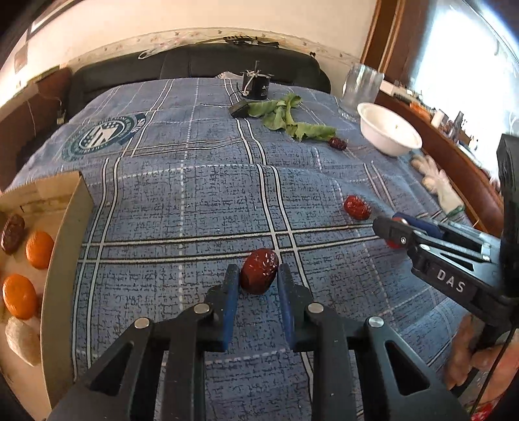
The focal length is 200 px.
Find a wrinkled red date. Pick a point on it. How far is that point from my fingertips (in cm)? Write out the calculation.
Where the fingertips would meet: pixel (258, 270), depth ≈ 13.1 cm
Wrinkled red date: pixel (259, 275), depth ≈ 11.1 cm
Forward = object depth − fingertip depth = 11.1 − 13.1 = -2.0 cm
Right of the fingertips ≈ 0.1 cm
Down from the fingertips ≈ -0.2 cm
Straight-line distance = √(forward² + right² + down²) = √((-2.0)² + 0.1² + (-0.2)²) = 2.0 cm
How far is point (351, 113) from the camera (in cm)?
39.7
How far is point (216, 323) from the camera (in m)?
0.069
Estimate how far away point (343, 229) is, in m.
0.174
